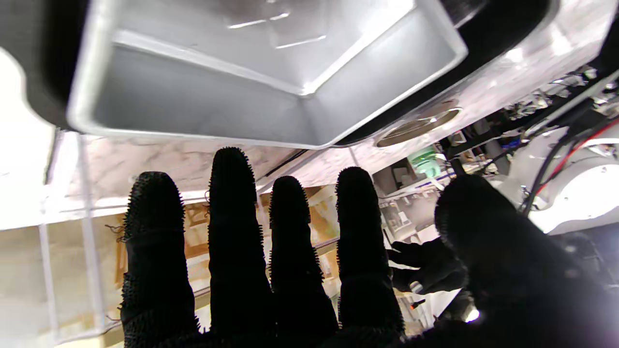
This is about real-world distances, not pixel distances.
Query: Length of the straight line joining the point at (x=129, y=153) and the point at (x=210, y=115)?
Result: 17.4 centimeters
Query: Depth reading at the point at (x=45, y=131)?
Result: 22.9 centimeters
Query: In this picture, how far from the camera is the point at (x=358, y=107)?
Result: 27.4 centimeters
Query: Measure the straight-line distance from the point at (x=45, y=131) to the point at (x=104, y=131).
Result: 14.3 centimeters
